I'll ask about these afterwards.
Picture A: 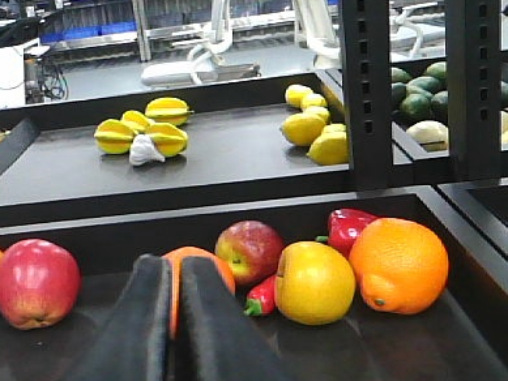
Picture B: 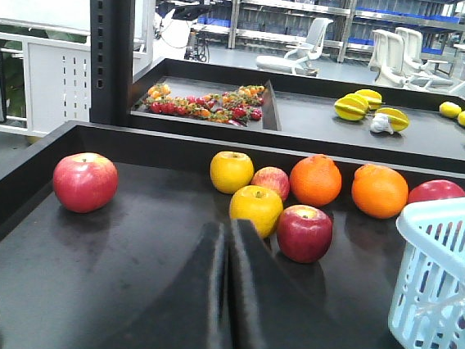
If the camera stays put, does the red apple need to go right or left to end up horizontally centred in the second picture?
right
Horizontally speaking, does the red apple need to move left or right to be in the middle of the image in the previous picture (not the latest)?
right
